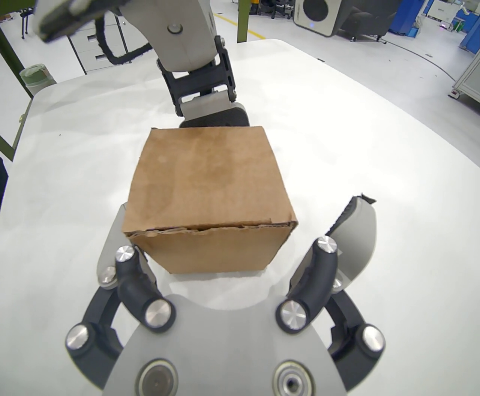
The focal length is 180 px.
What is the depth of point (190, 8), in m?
0.088
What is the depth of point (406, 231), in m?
0.167
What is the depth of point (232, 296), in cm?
14.2
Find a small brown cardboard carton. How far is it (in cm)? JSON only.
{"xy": [209, 205], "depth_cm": 8.6}
